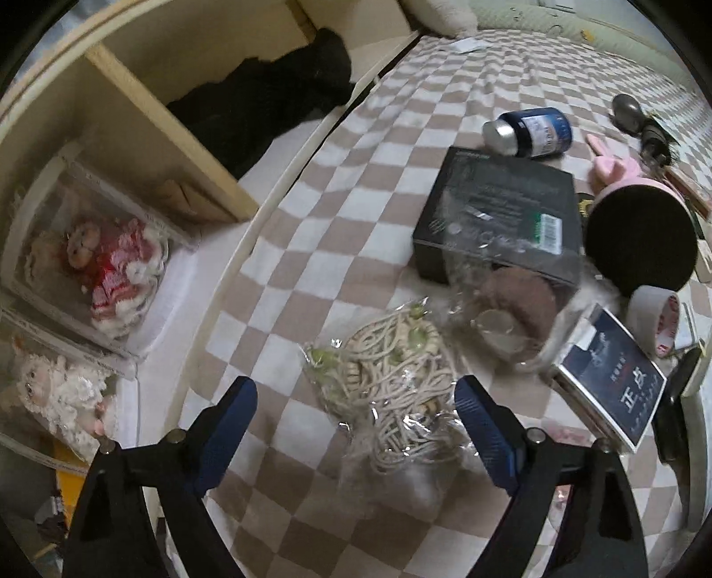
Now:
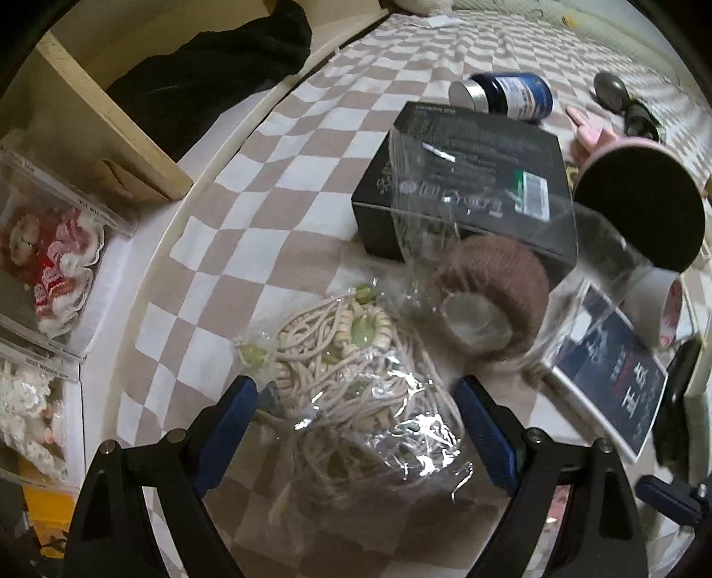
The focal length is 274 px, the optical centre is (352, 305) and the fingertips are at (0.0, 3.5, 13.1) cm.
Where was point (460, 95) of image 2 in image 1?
[492, 135]
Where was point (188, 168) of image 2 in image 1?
[252, 192]
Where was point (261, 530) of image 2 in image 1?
[324, 503]
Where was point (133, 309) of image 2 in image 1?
[206, 316]
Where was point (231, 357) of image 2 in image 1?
[301, 359]
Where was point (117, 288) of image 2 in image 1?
[184, 297]
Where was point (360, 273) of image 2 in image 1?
[414, 293]
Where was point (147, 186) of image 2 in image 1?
[214, 207]
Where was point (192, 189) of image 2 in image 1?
[259, 212]
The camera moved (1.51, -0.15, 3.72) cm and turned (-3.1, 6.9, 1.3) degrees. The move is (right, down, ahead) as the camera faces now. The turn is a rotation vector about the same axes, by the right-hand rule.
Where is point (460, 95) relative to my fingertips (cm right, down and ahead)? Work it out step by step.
Match in image 1: (492, 135)
Lens distortion: too large to triangulate
Estimated depth ≈ 15.6 cm
Right of the camera ≈ 8.5 cm
Down from the camera ≈ -16.6 cm
Offset = (right, down, depth) - fingertips = (8.5, -16.6, 15.6) - (0.0, 3.5, 13.1) = (8.5, -20.1, 2.5) cm
Between the fingers? no
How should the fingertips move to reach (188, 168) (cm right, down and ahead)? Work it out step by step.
Match in image 1: (252, 192)
Lens distortion: too large to triangulate
Estimated depth ≈ 21.5 cm
Right of the camera ≈ -16.6 cm
Down from the camera ≈ -13.9 cm
Offset = (right, down, depth) - fingertips = (-16.6, -13.9, 21.5) - (0.0, 3.5, 13.1) = (-16.6, -17.4, 8.4) cm
Between the fingers? no
